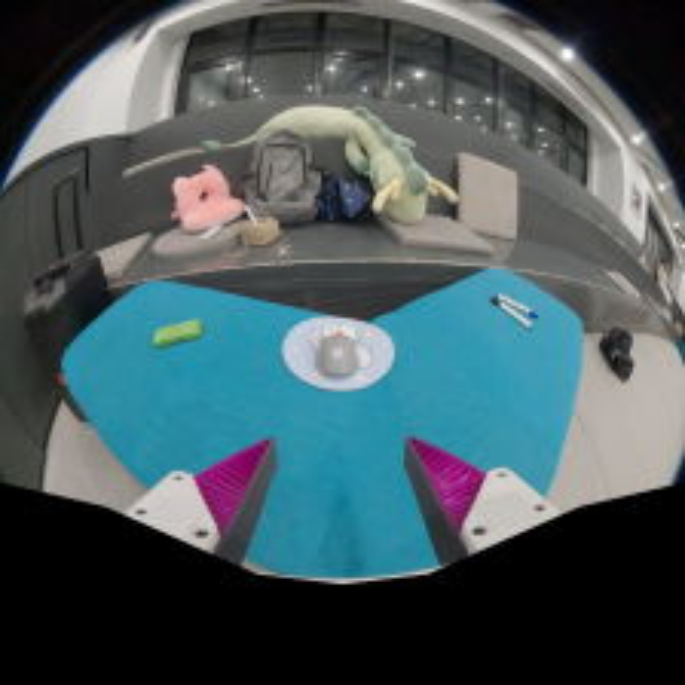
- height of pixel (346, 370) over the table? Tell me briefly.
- Measured up from the table, pixel (346, 370) is at 2 centimetres.
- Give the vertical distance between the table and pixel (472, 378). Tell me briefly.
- Pixel (472, 378) is 0 centimetres above the table.
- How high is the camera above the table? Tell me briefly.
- The camera is 33 centimetres above the table.
